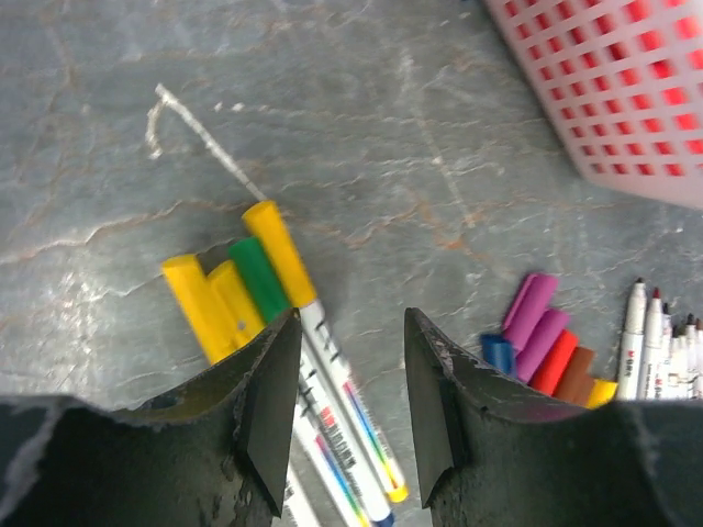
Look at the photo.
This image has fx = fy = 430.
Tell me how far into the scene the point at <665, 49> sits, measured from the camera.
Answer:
0.132 m
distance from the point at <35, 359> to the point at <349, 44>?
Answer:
0.165 m
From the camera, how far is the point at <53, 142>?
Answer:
0.140 m
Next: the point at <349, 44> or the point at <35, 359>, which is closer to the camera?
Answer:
the point at <35, 359>
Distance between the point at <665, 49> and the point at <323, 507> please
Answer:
0.211 m
